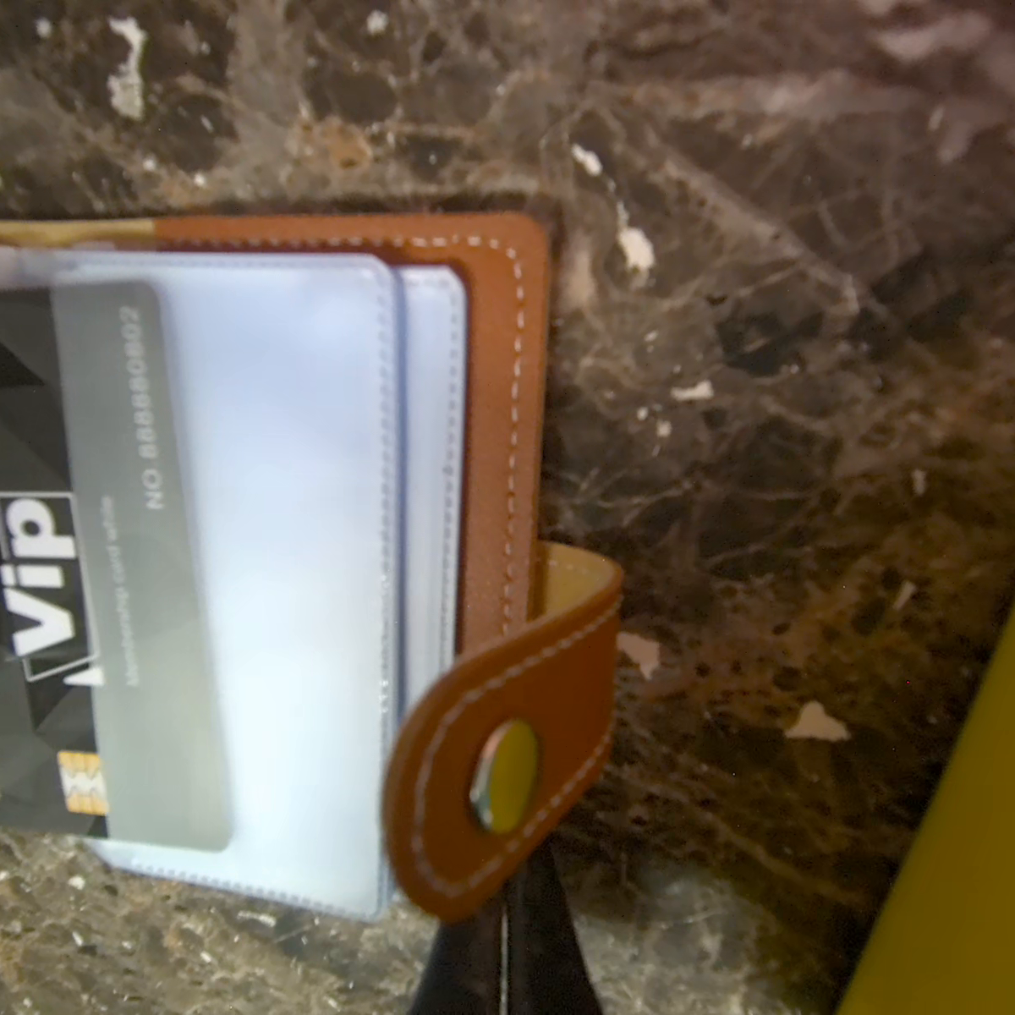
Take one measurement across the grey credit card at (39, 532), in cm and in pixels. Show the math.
True size: about 8.5 cm
Opposite edges: (5, 292), (82, 833)
Size in the image = sqrt((82 - 5)^2 + (833 - 292)^2) = 546 px
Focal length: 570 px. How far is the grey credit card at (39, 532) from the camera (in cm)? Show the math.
Distance = focal length * true size / size in the image = 570 * 8.5 / 546 = 8.9 cm
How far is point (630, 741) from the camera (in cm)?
9.2
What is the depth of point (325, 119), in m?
0.082
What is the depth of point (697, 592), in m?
0.085
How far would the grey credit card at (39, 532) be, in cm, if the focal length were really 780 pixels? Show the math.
Distance = focal length * true size / size in the image = 780 * 8.5 / 546 = 12.1 cm
